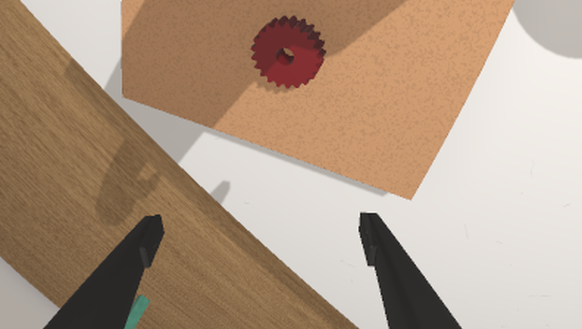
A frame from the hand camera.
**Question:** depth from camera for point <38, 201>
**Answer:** 2.383 metres.

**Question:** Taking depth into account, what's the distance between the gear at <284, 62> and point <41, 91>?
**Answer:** 1.952 metres.

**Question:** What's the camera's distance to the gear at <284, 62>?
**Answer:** 0.233 metres.

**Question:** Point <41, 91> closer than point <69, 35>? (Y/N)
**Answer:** N.

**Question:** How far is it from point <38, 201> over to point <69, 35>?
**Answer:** 2.559 metres.

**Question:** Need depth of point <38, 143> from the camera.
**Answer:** 1.998 metres.

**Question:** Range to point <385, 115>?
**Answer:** 0.247 metres.

